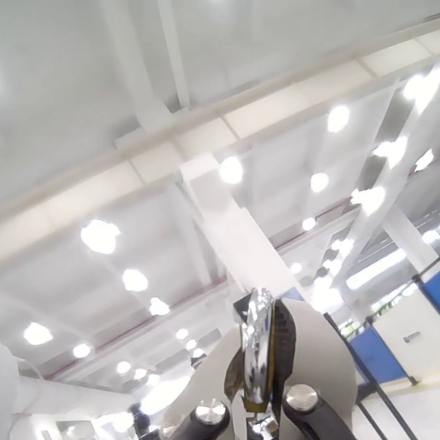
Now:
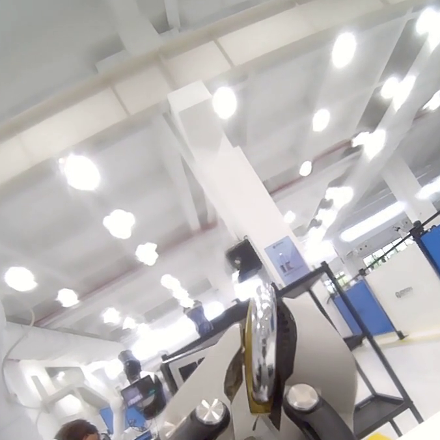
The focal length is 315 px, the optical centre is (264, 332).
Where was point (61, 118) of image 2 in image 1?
[83, 188]
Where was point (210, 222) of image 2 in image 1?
[220, 277]
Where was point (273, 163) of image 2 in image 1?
[278, 220]
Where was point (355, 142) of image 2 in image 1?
[353, 199]
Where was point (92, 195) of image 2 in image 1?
[108, 256]
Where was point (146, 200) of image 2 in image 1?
[159, 257]
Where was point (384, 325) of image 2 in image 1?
[395, 371]
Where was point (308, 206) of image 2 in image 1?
[314, 257]
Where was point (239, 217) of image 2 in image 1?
[247, 271]
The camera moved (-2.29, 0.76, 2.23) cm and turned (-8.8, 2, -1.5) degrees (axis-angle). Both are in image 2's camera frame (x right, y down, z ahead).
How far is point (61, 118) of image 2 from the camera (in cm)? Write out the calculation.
In image 1: (83, 188)
Lens distortion: too large to triangulate
Estimated depth ≈ 258.3 cm
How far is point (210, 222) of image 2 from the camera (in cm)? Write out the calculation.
In image 1: (220, 277)
Lens distortion: small
Corrected for the turn = (220, 277) rotated by (8.8, -2, 1.5) degrees = (209, 224)
Shift in y = 224 - 222 = 2 px, too small to triangulate
Estimated depth ≈ 505.3 cm
